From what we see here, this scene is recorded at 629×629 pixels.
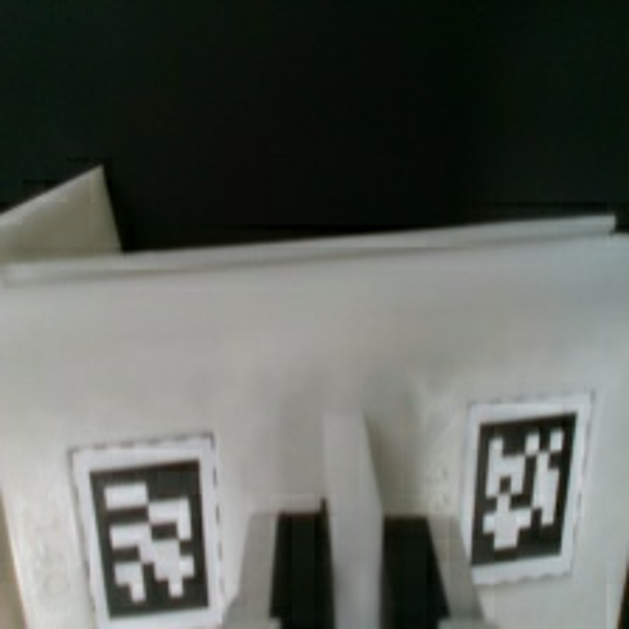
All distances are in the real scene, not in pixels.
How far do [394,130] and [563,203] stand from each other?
2.22 inches

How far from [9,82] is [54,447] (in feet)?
0.205

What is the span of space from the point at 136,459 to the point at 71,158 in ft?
0.186

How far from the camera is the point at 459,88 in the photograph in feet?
0.438

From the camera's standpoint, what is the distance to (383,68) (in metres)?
0.131

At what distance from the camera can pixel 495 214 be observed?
5.58 inches

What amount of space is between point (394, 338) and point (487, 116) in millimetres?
55

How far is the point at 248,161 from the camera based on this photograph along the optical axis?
134 mm

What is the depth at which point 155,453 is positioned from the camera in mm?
111

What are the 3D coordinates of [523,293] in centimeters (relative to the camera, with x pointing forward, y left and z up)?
(11.1, -5.1, 0.2)

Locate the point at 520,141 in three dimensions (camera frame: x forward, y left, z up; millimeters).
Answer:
(137, -62, 29)

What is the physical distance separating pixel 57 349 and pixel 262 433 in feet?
0.161

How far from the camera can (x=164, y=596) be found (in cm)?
11.9

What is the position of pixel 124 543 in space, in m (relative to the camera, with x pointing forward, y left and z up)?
(0.115, 0.050, -0.034)

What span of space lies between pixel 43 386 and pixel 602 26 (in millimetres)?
163

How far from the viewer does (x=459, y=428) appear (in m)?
0.117

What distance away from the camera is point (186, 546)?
117 millimetres

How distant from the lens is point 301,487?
11.7 centimetres

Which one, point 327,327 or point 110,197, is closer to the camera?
point 327,327

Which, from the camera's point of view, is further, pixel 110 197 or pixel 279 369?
pixel 110 197
